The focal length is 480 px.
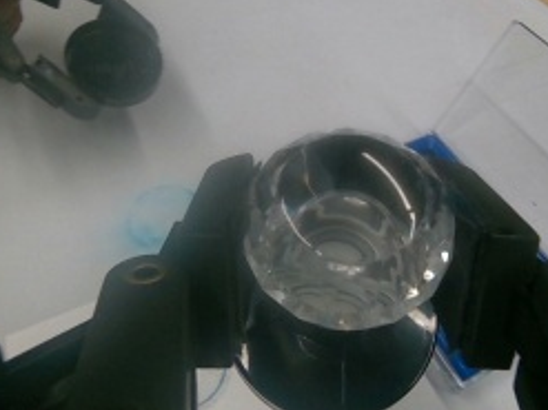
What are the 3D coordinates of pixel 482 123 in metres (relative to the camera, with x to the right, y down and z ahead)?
(0.137, -0.054, 0.307)

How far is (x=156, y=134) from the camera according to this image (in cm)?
32.1

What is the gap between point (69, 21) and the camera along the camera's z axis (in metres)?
0.389

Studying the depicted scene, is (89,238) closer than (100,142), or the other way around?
(89,238)

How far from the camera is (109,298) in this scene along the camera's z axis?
0.224 ft

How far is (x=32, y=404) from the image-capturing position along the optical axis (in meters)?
0.063

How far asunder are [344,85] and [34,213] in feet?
0.736

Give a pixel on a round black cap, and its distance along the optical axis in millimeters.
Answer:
(114,58), 272 millimeters

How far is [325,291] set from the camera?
0.082 meters

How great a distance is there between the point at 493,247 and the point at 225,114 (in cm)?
27.7

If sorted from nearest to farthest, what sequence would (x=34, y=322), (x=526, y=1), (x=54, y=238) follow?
(x=34, y=322) < (x=54, y=238) < (x=526, y=1)

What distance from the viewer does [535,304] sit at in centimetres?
6.9

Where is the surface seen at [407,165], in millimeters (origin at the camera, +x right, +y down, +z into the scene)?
(24, -7, 87)

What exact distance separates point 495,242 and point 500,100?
24.4 cm

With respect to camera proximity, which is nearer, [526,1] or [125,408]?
[125,408]

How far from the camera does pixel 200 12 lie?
400 millimetres

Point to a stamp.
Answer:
[342, 216]

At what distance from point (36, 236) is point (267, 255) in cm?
23.1

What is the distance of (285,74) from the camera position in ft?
1.180
